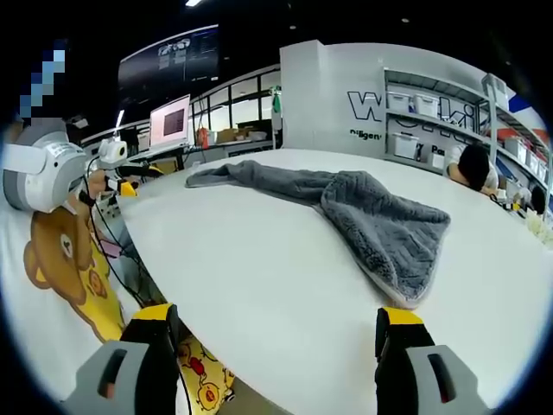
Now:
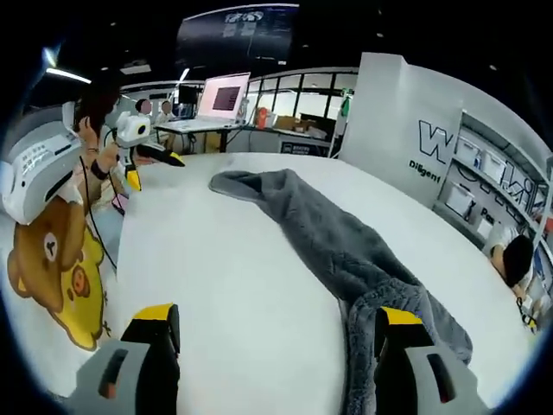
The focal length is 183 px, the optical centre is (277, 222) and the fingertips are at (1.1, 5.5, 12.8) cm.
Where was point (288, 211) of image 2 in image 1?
[254, 175]
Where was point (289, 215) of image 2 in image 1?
[257, 177]
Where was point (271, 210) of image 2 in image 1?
[242, 182]
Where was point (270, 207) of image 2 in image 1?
[240, 180]
